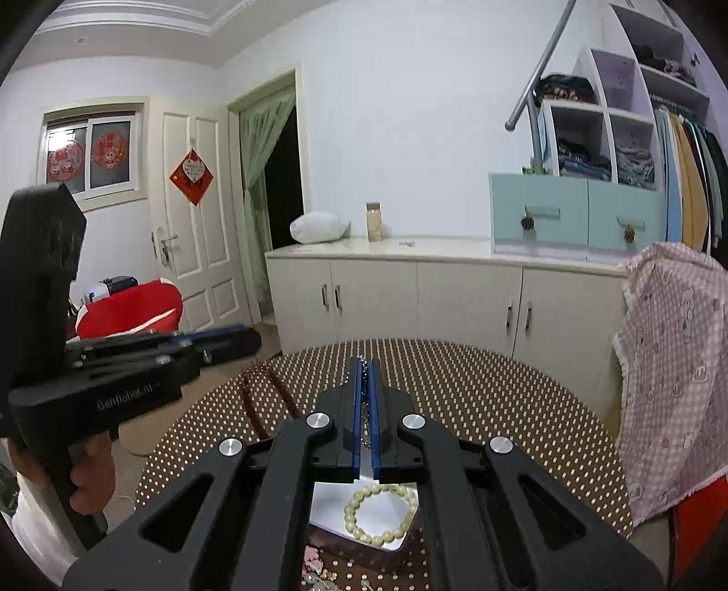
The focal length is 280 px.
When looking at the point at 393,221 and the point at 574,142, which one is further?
the point at 393,221

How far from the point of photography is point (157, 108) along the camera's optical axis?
1.157 m

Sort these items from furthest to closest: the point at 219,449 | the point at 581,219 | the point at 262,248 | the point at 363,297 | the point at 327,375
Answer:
the point at 262,248
the point at 363,297
the point at 581,219
the point at 327,375
the point at 219,449

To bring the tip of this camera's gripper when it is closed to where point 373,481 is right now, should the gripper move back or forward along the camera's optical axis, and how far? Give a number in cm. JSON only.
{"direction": "forward", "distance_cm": 10.0}

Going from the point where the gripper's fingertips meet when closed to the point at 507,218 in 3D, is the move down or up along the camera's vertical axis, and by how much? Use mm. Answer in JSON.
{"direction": "up", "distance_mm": 307}

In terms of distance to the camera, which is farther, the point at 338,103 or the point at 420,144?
the point at 338,103

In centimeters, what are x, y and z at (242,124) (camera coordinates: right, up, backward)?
(-104.1, 149.0, -194.1)

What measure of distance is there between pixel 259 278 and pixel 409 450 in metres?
2.524

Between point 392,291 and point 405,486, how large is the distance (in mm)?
869

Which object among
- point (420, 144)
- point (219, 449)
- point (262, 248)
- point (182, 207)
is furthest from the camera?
point (262, 248)

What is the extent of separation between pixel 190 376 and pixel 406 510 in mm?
211

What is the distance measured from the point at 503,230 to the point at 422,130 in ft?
2.343

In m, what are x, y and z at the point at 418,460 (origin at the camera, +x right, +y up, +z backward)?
(0.015, -0.045, -0.067)

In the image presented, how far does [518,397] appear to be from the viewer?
0.319 meters

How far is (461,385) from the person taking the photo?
14.43 inches

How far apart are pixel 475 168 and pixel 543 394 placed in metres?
1.158

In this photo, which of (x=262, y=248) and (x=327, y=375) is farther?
(x=262, y=248)

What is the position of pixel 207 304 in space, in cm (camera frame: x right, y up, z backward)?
(-114.9, -5.9, -185.9)

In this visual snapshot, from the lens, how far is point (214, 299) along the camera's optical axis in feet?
6.322

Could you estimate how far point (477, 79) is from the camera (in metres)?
0.979

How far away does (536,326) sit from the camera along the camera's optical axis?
825 mm

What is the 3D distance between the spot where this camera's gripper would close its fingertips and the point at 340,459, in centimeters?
6.3

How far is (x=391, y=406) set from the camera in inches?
3.59

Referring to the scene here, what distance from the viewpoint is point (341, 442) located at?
0.073 m

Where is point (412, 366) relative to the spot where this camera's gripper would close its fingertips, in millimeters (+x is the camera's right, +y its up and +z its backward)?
(76, -73, -302)

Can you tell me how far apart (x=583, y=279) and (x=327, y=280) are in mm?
988

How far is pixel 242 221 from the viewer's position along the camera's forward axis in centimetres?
215.9
